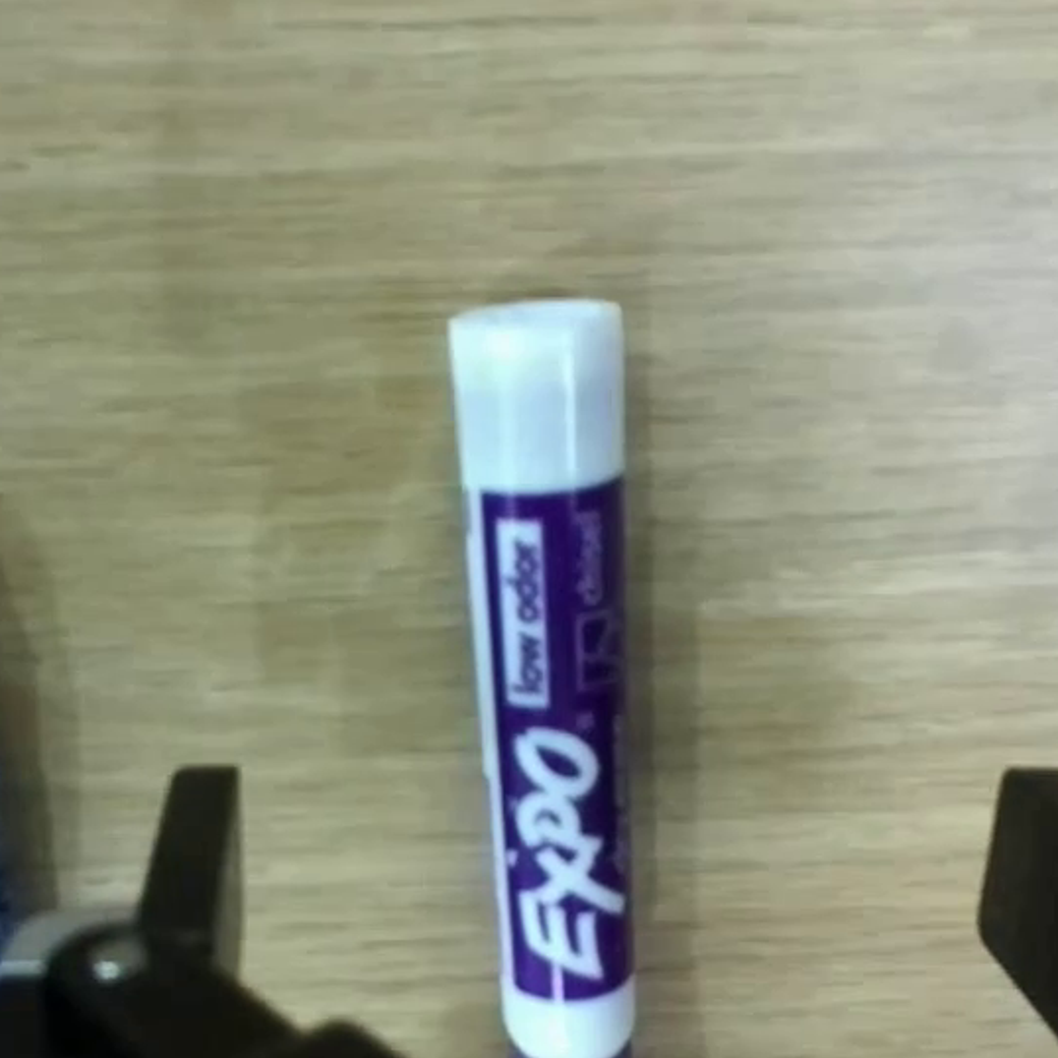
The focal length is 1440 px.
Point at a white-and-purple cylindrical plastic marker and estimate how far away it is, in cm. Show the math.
Position in the image: (553, 724)
Opposite edges: (480, 729), (621, 724)
Size in pixels = sqrt((621 - 480)**2 + (729 - 724)**2) = 141 px
Real size ~ 1.6 cm
Depth = focal length * real size / size in pixels = 1440 * 1.6 / 141 = 16.3 cm
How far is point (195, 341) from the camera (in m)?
0.162
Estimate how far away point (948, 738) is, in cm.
18.4
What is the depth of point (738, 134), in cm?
15.8
